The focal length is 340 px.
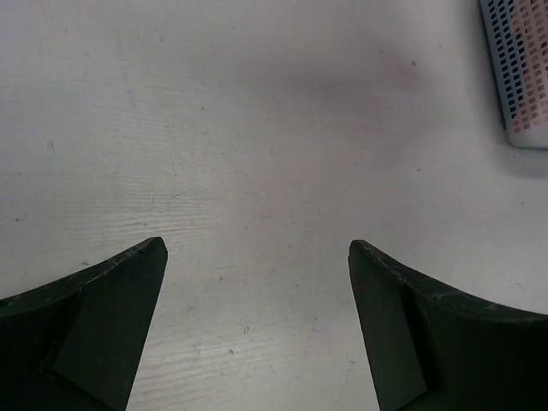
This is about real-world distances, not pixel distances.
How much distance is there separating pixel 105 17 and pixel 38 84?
0.242 feet

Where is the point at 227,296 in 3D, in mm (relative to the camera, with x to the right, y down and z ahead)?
(-31, 68, 260)

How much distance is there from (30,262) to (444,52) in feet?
1.722

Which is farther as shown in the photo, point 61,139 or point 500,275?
point 500,275

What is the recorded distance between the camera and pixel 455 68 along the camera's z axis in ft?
1.513

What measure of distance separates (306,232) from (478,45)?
436mm

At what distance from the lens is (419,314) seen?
0.265 ft

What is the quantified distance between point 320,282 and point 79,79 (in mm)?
249

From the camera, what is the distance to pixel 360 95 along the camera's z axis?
1.194ft

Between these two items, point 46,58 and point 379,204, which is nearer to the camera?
point 46,58

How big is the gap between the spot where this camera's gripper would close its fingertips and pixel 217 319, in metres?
0.128

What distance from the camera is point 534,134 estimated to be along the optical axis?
0.454 metres

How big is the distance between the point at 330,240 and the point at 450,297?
23.3 cm

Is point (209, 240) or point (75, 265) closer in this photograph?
point (75, 265)

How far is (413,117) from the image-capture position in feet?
1.316

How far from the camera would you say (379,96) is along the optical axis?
0.378m

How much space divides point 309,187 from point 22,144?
0.221 meters

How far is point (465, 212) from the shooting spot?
420 mm

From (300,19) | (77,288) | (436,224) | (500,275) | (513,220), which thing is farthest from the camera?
(513,220)

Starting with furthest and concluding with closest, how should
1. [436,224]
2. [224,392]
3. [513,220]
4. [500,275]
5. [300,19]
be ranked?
1. [513,220]
2. [500,275]
3. [436,224]
4. [300,19]
5. [224,392]

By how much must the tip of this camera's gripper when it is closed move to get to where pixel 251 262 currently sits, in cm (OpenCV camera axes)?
(-0.8, 2.7, 12.4)

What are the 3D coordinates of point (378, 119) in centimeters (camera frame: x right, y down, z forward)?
(12.2, -9.9, 37.1)

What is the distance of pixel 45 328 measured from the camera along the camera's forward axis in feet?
0.238

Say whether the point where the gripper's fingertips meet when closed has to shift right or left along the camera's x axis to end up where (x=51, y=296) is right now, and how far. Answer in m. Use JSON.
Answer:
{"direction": "left", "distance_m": 0.049}

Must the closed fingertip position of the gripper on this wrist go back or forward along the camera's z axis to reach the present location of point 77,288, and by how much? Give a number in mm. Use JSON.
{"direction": "back", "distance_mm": 60}

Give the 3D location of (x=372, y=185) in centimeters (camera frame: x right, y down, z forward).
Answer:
(11.0, -2.4, 35.1)

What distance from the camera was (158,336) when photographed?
232 millimetres
